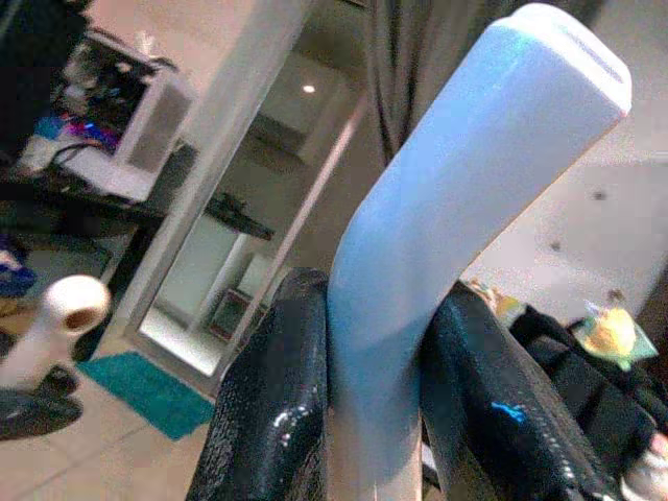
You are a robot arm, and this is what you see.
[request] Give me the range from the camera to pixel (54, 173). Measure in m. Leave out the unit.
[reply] 0.996
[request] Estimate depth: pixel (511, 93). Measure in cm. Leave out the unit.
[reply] 6.3
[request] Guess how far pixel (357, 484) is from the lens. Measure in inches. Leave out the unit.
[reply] 3.5
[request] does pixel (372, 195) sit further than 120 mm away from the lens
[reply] no
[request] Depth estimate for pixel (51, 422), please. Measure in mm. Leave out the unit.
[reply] 226
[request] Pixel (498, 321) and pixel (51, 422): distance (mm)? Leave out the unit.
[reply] 252
